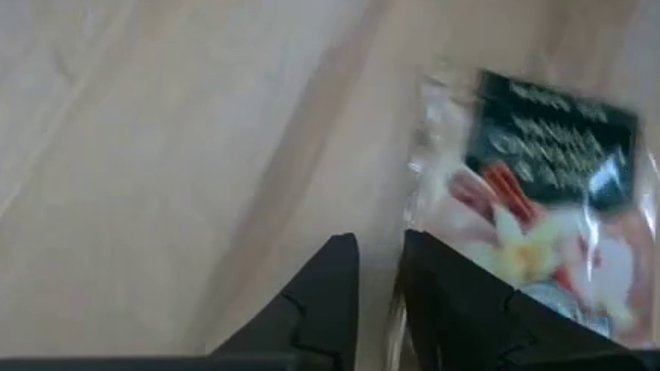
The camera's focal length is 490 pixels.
> How far is the surface at column 98, row 201 to the surface at column 390, row 279? I need it in millimeters. Reply in plain English.
Around 67 mm.
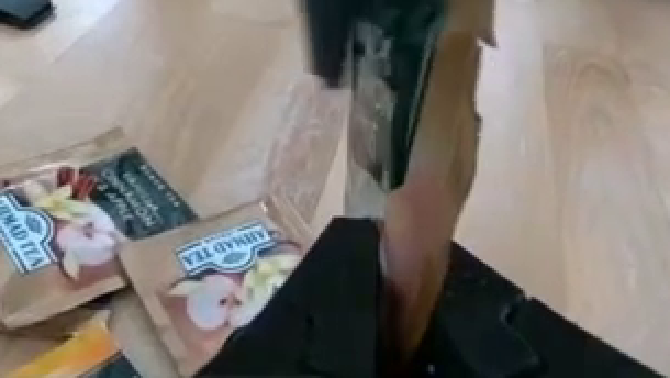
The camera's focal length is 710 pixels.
> How far is the surface at column 343, row 370 to the surface at column 308, row 321? I need it in millimeters. Reply in plain English.
Around 9 mm.
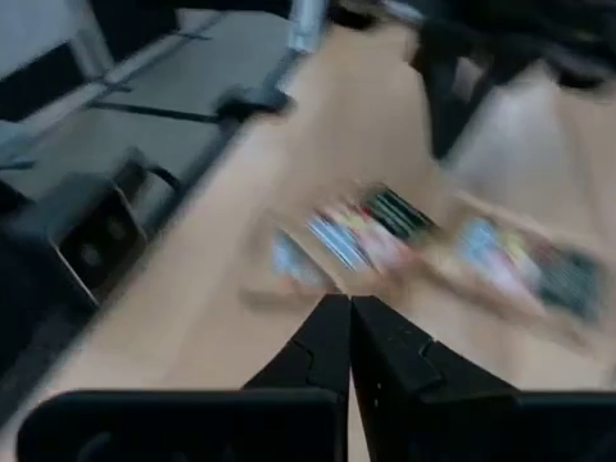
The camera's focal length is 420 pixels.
> How far is the surface at column 220, row 37 to the surface at column 338, row 119? I need it in millimeters. Reply in plain English.
Around 2834 mm.
